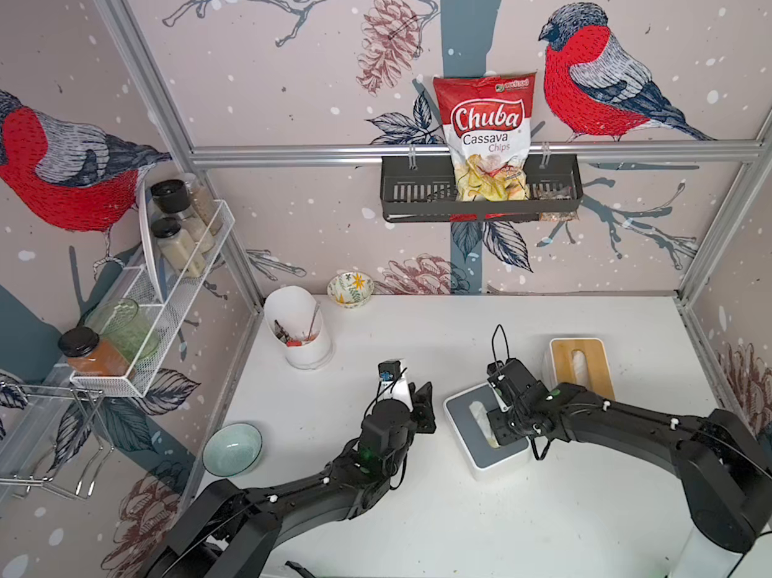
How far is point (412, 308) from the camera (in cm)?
121.0
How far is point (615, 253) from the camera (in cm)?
120.4
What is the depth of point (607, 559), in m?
0.81
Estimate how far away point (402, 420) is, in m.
0.66
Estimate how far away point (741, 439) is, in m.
0.49
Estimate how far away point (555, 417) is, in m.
0.64
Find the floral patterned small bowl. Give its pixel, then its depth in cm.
(346, 289), 122.7 cm
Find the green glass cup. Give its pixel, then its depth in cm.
(119, 321), 71.2 cm
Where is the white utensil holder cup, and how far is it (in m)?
(294, 314), 1.018 m
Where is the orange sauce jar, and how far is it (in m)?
(85, 352), 0.596 m
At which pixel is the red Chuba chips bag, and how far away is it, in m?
(488, 116), 0.807 m
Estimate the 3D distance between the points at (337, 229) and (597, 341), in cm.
68.0
